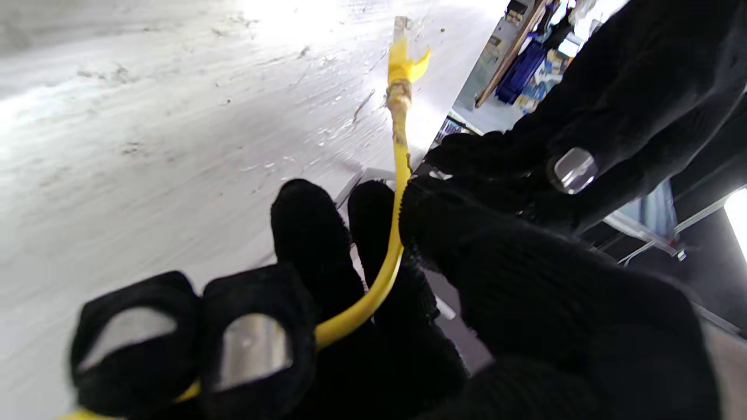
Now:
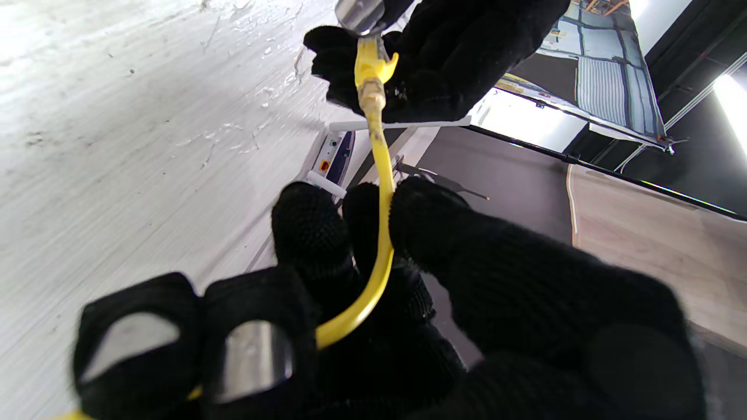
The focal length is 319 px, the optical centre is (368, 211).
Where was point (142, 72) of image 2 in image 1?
[235, 103]
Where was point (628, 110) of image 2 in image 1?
[643, 208]
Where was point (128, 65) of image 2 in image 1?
[227, 95]
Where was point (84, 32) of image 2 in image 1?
[203, 63]
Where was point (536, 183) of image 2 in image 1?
hidden
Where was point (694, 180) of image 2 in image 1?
[698, 289]
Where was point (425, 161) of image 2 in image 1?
hidden
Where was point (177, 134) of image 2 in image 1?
[243, 160]
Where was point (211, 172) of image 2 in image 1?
[258, 198]
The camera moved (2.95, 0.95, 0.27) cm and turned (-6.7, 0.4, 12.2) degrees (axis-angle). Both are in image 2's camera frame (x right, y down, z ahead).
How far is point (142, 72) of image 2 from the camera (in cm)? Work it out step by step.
Match in image 1: (235, 103)
Lens distortion: small
Without the rotation = (235, 103) rotated by (6.7, -0.4, -12.2) degrees = (202, 92)
Parallax in x = 202 - 142 = 60 px
Pixels from centre = 202 - 368 = -166 px
Depth = (focal length * move right - pixels from centre * move ahead) / parallax = (319 * 2.95 - (-166) * 0.27) / 60 = (941.05 - (-44.82)) / 60 = 985.87 / 60 = 16.4 cm
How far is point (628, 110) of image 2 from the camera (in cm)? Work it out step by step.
Match in image 1: (643, 208)
Lens distortion: small
Without the rotation = (643, 208) rotated by (6.7, -0.4, -12.2) degrees = (633, 112)
Parallax in x = 633 - 628 = 5 px, too small to triangulate
Estimated depth ~ 152.4 cm
